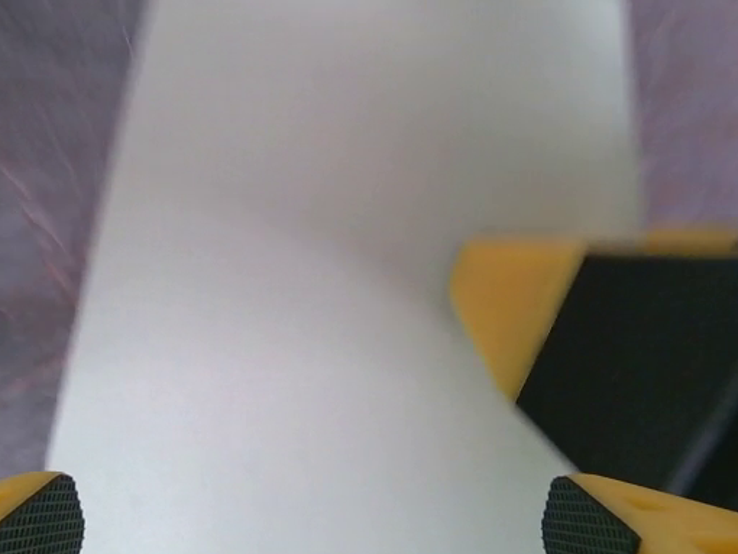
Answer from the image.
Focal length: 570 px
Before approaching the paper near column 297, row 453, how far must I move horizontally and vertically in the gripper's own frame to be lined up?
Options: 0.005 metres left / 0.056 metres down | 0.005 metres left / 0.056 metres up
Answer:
0.005 metres left / 0.056 metres down
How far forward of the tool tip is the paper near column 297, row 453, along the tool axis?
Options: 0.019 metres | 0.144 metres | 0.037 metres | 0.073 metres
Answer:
0.073 metres
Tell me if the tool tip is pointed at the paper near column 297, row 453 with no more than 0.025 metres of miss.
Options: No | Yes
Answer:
No
